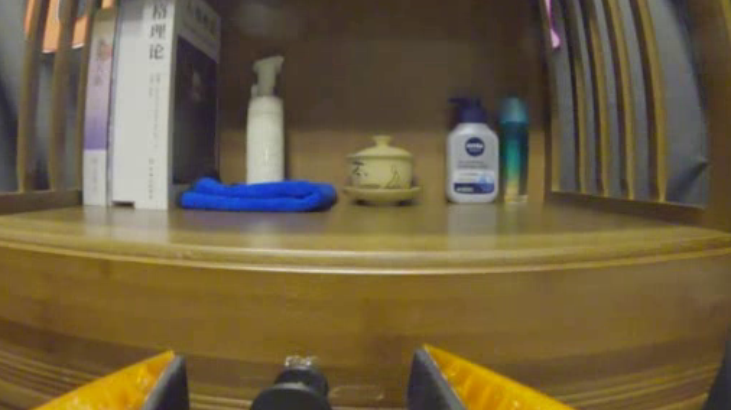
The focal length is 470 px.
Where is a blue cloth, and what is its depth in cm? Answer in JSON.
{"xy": [289, 194], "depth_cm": 43.2}
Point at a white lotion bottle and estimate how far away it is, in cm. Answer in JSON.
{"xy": [263, 107], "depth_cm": 54.0}
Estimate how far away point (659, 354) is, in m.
0.182
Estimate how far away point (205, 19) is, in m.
0.528
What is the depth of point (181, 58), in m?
0.458
